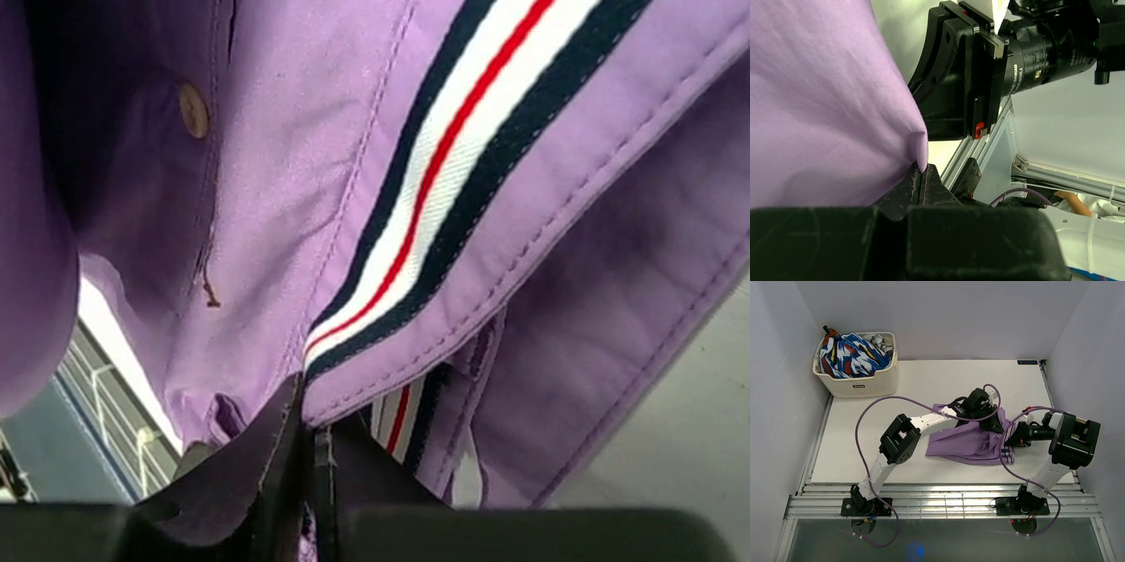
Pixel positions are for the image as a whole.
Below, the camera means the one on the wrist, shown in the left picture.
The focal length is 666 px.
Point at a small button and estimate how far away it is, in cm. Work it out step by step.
Pixel: (193, 110)
Opposite edges: (187, 84), (201, 138)
Apparent size = √((201 - 187)² + (138 - 84)²) = 56 px
Actual size ≈ 1.3 cm
Distance = focal length · actual size / apparent size = 666 · 1.3 / 56 = 15.5 cm
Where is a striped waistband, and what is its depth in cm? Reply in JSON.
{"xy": [478, 140], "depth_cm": 8.9}
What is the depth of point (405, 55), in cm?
10.2
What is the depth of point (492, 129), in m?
0.087
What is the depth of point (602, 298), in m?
0.106
